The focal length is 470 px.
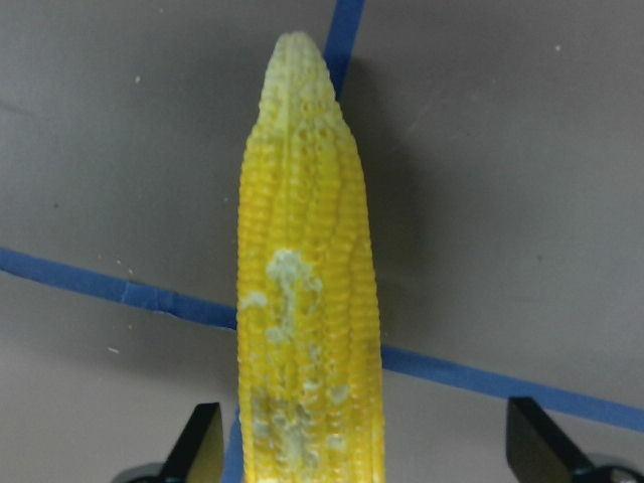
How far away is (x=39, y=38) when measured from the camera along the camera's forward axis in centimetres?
17.2

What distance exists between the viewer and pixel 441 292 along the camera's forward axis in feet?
0.621

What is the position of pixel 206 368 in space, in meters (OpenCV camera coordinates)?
(-0.049, 0.052, 0.193)

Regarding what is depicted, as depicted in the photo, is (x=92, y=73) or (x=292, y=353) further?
(x=92, y=73)

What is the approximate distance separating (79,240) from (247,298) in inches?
3.22

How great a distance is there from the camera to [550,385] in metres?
0.196

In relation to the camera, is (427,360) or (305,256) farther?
(427,360)

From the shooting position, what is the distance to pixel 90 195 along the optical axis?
0.596 ft

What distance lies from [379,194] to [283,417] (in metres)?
0.089

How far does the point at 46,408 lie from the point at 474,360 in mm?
180

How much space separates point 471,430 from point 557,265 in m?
0.078

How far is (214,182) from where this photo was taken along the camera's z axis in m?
0.181

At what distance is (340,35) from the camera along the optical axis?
0.172 meters

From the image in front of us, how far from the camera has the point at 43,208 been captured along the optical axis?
0.598 ft

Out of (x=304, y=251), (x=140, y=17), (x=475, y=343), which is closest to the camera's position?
(x=304, y=251)

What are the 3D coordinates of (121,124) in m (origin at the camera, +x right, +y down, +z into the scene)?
(-0.077, -0.045, 0.177)

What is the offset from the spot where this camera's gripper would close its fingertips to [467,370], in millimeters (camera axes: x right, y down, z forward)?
(47, -4, 35)

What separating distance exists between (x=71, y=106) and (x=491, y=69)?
0.158 m

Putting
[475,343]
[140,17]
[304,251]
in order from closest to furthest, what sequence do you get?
[304,251]
[140,17]
[475,343]

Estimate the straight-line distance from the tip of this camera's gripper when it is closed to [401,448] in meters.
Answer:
0.054

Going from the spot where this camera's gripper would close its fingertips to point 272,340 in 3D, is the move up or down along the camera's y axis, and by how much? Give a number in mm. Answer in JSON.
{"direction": "up", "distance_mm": 27}

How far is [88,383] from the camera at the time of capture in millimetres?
194

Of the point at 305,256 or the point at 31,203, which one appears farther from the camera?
the point at 31,203

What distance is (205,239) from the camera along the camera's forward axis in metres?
0.185

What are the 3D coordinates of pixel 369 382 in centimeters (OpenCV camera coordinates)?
(1.5, 4.5, 15.2)

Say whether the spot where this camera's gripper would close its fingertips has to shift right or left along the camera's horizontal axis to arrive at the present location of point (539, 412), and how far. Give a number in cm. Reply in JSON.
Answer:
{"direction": "right", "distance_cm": 4.9}

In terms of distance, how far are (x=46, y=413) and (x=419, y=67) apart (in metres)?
0.206
